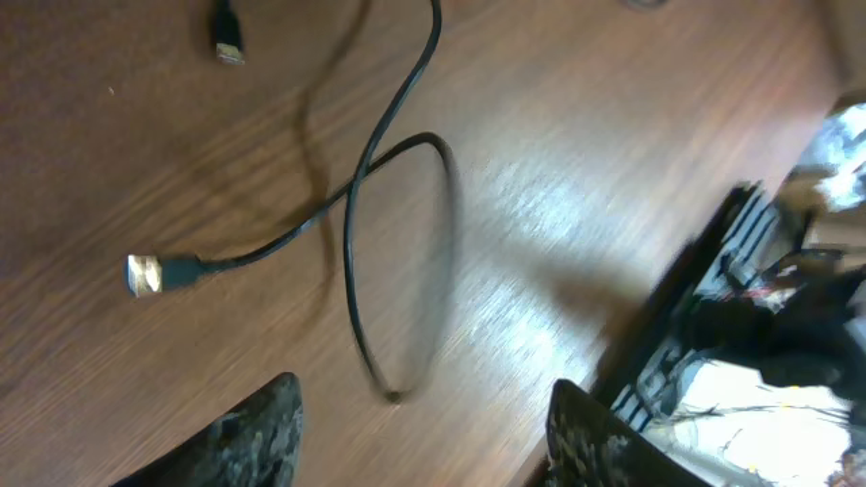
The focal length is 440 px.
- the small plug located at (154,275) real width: 1.8 centimetres
